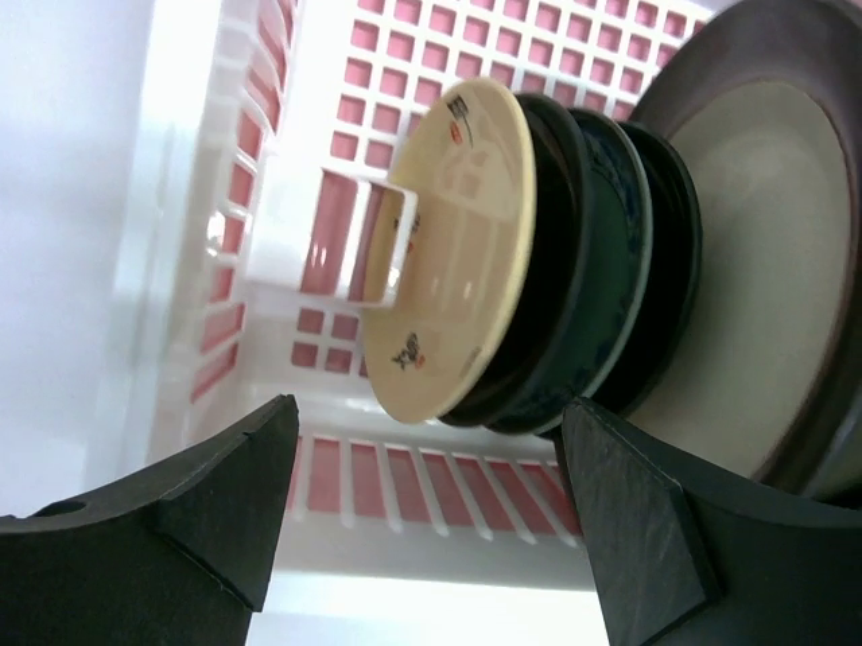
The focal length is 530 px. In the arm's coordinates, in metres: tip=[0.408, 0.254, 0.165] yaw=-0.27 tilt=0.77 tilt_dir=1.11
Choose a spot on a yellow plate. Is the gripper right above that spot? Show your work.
Yellow plate: pixel (468, 164)
Going straight down, the gripper lands at: (393, 352)
Gap right in the image: about 0.030 m
Gap up in the image: about 0.083 m
Image right, in the arm's axes = (cos(yaw), sin(yaw)) = (cos(-0.27), sin(-0.27)) = (0.964, -0.267)
Image up, in the arm's axes = (-sin(yaw), cos(yaw)) = (0.267, 0.964)
Move = gap right * image right + gap up * image up = 0.030 * (0.964, -0.267) + 0.083 * (0.267, 0.964) = (0.051, 0.072) m
Goal = tip + move = (0.408, 0.254) + (0.051, 0.072) = (0.459, 0.326) m
Distance to move = sqrt(0.051^2 + 0.072^2) = 0.088 m
Lined up (within 0.02 m)? 0.088 >= 0.02, so no
